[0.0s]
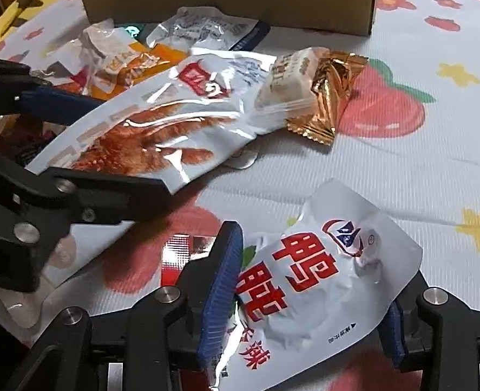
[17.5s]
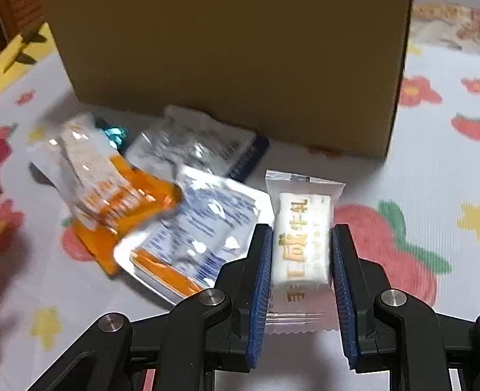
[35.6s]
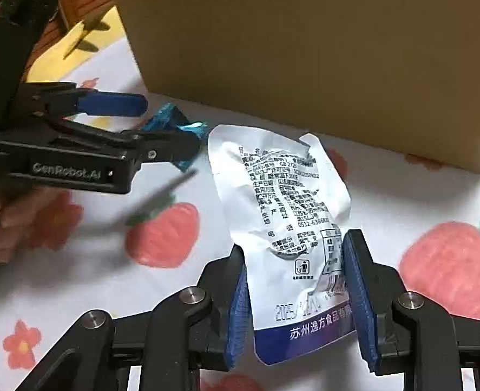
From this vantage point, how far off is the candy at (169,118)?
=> About 0.248m.
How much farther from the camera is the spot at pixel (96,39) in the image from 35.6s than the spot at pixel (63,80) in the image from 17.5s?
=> 0.314m.
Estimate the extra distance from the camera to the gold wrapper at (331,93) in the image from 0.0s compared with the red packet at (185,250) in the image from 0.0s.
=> About 0.027m.
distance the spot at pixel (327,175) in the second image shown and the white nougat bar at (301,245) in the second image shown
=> About 0.102m.
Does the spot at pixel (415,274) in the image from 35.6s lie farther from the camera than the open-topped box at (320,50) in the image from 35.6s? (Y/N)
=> N.
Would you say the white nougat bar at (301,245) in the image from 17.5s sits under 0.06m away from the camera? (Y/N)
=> N.
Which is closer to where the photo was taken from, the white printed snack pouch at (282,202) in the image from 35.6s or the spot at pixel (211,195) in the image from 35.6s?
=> The white printed snack pouch at (282,202) in the image from 35.6s.
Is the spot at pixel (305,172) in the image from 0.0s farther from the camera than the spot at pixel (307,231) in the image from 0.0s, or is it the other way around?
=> The spot at pixel (305,172) in the image from 0.0s.
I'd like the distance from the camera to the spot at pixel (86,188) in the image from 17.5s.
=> About 0.198m.
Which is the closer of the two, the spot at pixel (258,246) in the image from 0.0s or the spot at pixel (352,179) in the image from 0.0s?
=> The spot at pixel (258,246) in the image from 0.0s.
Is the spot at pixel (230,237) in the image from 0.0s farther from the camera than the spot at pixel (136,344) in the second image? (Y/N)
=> Y.
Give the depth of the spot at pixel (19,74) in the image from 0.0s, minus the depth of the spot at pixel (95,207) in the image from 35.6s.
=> -0.081m.
